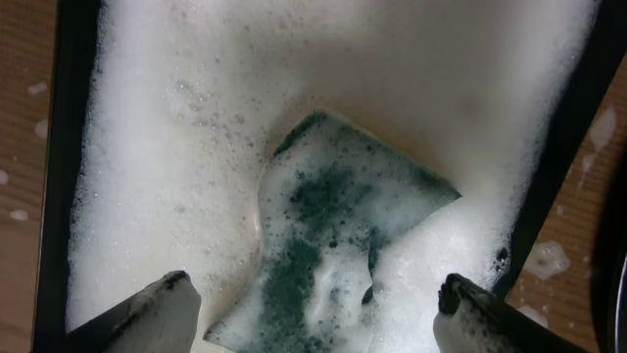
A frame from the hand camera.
Operator: How far is point <9, 101> from where the picture was taken?
Robot: 6.1 inches
Operator: Tell me the distance from the camera to point <544, 57>.
Robot: 5.6 inches
Operator: How much is the distance from point <206, 29> to point <267, 248>?
Robot: 4.0 inches
Operator: Please compute the straight-line distance between point <170, 52> and point <189, 126>.
Robot: 1.3 inches
